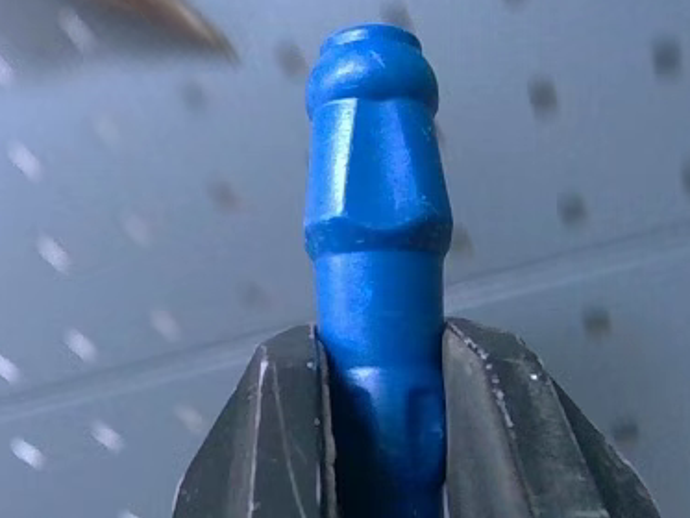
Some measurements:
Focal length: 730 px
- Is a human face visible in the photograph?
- No, none is visible.
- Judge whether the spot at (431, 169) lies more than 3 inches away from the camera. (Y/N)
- Y
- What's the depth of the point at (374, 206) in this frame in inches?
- 3.6 inches
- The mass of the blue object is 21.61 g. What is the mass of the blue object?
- The mass of the blue object is 21.61 g.
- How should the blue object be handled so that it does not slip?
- Grip its sides firmly and evenly.
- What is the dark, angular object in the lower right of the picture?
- It is one of the gripper's jaws.
